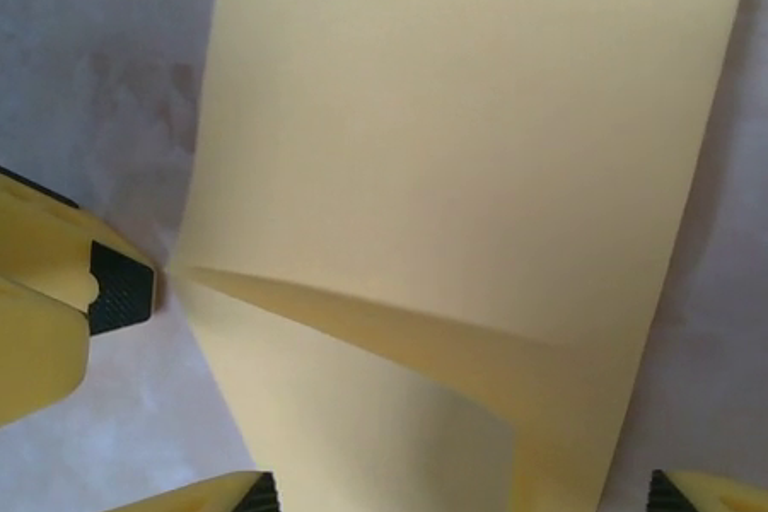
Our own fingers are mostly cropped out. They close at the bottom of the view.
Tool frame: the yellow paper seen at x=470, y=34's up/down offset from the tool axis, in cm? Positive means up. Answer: 5.4
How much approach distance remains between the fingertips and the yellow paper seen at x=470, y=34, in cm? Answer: 6.2
